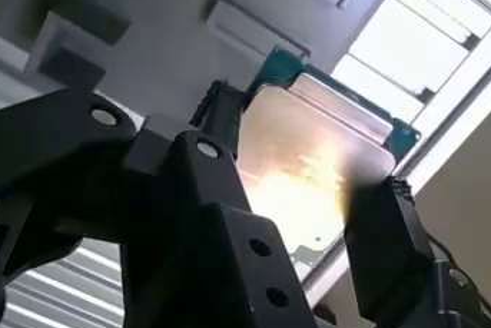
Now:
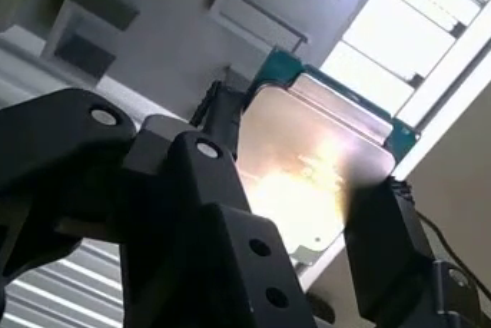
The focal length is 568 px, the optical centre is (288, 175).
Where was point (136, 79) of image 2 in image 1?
[127, 94]
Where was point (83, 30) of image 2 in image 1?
[70, 44]
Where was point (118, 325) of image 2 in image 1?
out of view
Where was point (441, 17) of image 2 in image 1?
[454, 29]
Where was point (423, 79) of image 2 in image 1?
[433, 93]
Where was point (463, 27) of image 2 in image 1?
[476, 39]
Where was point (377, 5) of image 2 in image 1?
[385, 15]
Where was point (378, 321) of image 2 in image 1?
on the gripper
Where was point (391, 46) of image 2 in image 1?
[400, 59]
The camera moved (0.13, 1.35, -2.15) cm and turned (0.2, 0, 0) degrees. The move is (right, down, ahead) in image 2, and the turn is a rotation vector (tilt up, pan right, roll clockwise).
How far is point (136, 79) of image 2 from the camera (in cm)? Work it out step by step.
Match in image 1: (127, 94)
Lens distortion: small
With the camera's turn undone = (127, 94) rotated by (-0.2, 0, 0) degrees = (127, 96)
Shift in y = 96 - 79 = 17 px
Pixels from centre = 96 - 175 = -79 px
Depth = (focal length * move down - pixels from centre * move ahead) / shift = (568 * 1.35 - (-79) * (-2.15)) / 17 = (766.8 - 169.85) / 17 = 596.95 / 17 = 35.1 cm
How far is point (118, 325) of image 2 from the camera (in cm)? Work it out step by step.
Match in image 1: out of view, so can't triangulate
Estimated depth: about 47.2 cm
